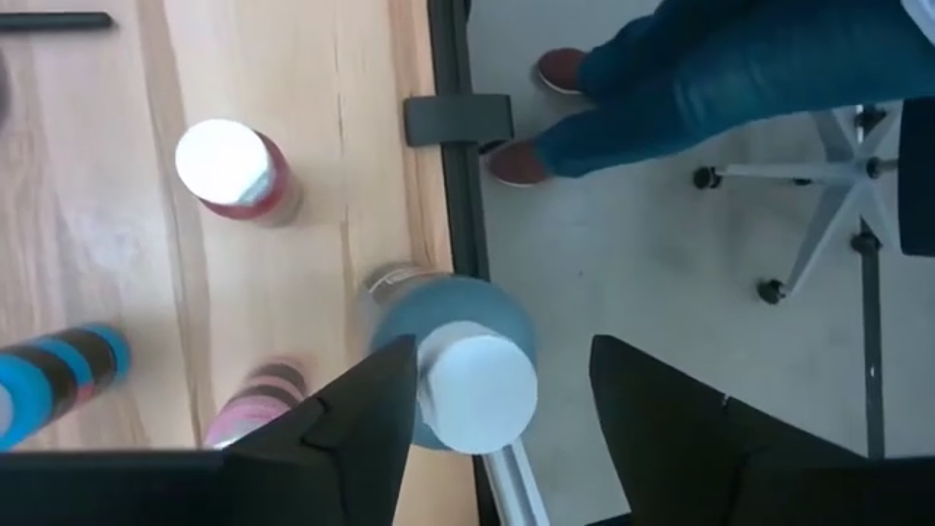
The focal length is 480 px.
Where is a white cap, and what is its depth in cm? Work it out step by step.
Pixel: (478, 385)
Edge pixels: (477, 325), (477, 453)
Apparent span = 453 - 325 = 128 px
Actual span ~ 2.9 cm
Depth = focal length * actual span / apparent span = 480 * 2.9 / 128 = 10.9 cm
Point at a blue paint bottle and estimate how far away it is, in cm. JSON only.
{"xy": [469, 323], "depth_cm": 11.8}
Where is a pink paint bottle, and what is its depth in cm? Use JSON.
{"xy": [231, 167], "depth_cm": 14.8}
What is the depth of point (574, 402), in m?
1.173
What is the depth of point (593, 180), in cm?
116.2
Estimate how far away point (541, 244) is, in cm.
113.0
